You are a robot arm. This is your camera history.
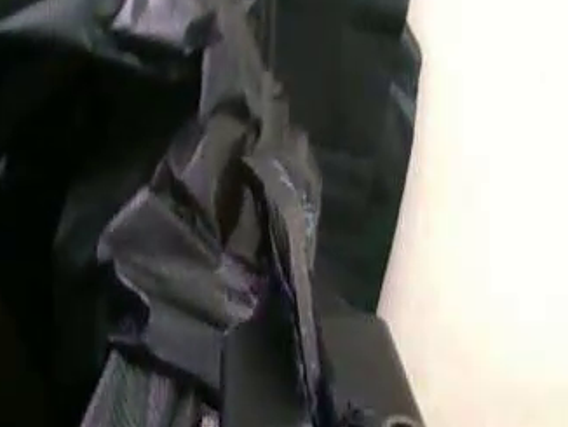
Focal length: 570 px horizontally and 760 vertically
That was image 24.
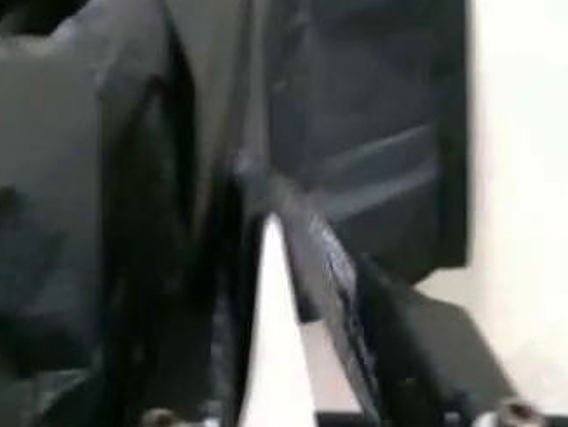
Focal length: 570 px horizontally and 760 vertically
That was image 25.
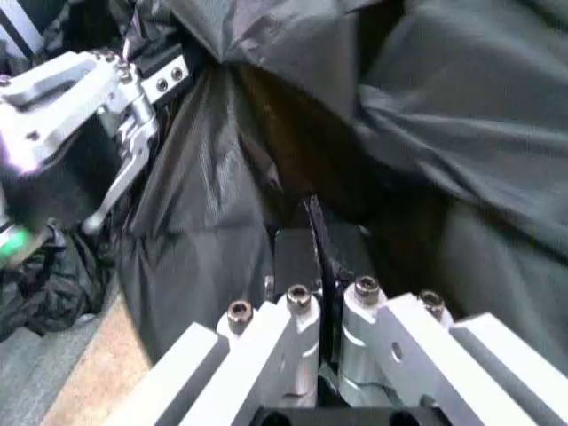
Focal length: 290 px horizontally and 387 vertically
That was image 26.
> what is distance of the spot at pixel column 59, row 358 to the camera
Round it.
63 centimetres
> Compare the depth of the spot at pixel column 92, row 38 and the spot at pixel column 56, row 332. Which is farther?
The spot at pixel column 92, row 38
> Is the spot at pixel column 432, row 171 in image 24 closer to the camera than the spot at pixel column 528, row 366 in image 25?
Yes
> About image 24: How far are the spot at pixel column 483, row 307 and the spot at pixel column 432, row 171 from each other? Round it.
10 centimetres
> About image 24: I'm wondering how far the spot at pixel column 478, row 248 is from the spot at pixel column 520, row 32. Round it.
12 centimetres
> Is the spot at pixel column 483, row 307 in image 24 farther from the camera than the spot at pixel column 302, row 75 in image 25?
Yes
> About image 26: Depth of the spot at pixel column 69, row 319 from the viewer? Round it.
64 centimetres
